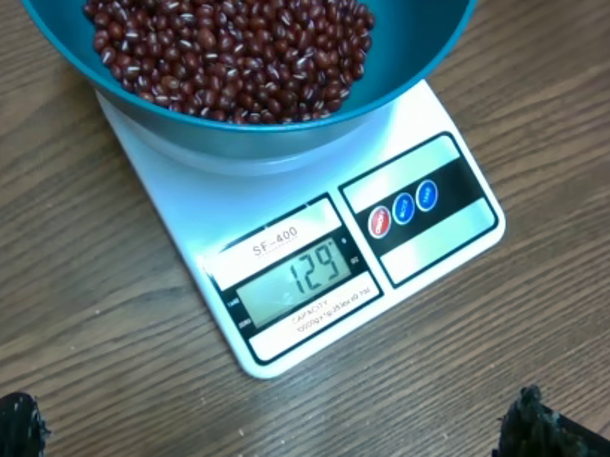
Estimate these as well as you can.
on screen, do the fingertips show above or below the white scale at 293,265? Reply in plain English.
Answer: In the picture, the fingertips are below the white scale at 293,265.
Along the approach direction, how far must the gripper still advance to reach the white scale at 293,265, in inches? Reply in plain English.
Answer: Looking down the gripper's axis, the fingertips are behind the white scale at 293,265 by 5.0 in.
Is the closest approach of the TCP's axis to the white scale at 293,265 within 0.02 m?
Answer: No.
